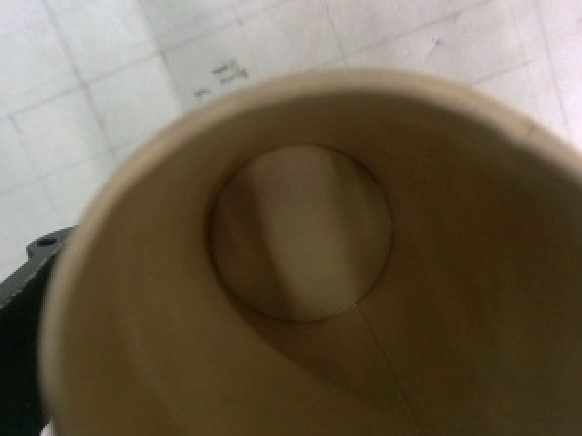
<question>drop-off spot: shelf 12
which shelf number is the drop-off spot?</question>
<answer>the drop-off spot is shelf 12.</answer>
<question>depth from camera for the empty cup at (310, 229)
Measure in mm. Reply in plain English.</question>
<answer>Roughly 126 mm.</answer>
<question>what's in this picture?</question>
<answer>a close-up view down into an empty brown cardboard-looking cylinder, with a pale surface marked with grid lines behind it and part of something black at the left edge.</answer>
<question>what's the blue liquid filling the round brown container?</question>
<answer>there's no liquid, it looks empty</answer>
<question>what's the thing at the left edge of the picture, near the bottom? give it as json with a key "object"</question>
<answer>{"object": "black part, probably of the gripper"}</answer>
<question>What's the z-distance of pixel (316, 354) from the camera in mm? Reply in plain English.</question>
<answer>The camera is 94 mm from pixel (316, 354).</answer>
